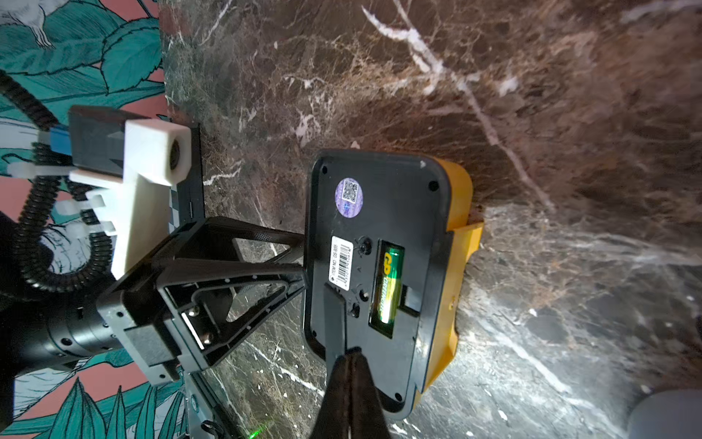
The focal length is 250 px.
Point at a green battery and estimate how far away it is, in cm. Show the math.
Location: (388, 281)
Edges: (382, 332), (394, 244)
Apparent size = sqrt((394 - 382)**2 + (332 - 244)**2) = 89 px
Real size ~ 5.3 cm
Distance from the camera = focal length * real size / apparent size = 250 * 5.3 / 89 = 14.9 cm
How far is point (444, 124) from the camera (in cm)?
14.8
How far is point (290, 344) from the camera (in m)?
0.285
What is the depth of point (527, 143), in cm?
12.3
